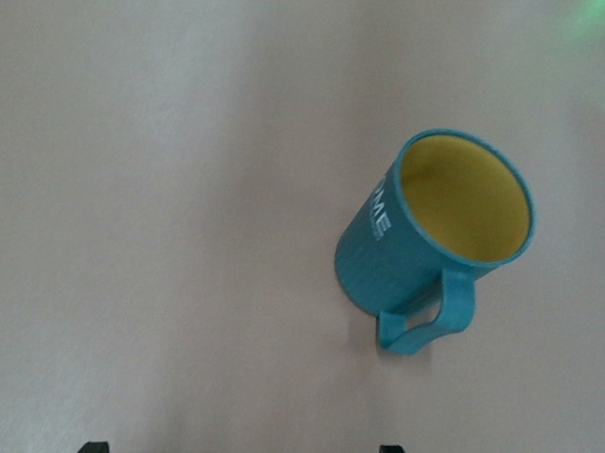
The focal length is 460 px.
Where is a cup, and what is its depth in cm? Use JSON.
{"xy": [430, 247], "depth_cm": 21.5}
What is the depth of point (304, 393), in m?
0.266
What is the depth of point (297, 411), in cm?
26.0
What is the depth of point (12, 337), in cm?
24.0
